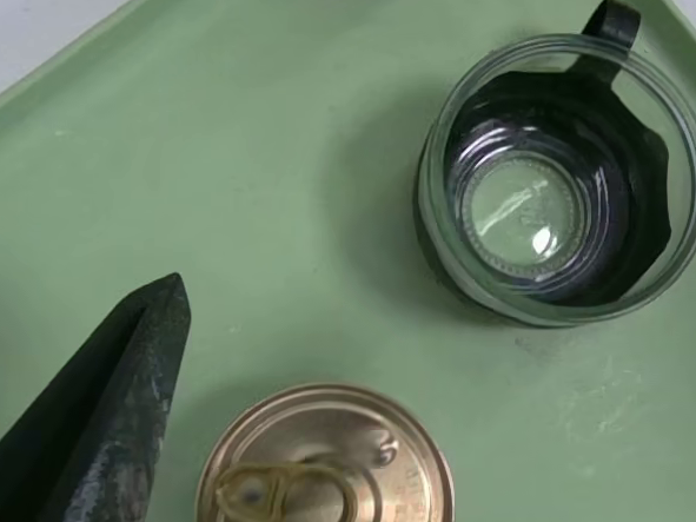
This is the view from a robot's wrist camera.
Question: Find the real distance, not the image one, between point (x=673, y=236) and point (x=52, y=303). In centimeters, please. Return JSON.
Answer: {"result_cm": 17.7}

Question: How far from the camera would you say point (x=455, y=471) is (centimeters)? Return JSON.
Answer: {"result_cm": 22.8}

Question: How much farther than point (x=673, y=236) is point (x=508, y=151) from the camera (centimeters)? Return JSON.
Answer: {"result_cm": 4.2}

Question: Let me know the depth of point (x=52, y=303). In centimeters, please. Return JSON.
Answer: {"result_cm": 23.0}

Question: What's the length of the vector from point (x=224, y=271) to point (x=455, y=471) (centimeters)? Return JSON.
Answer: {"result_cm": 9.3}

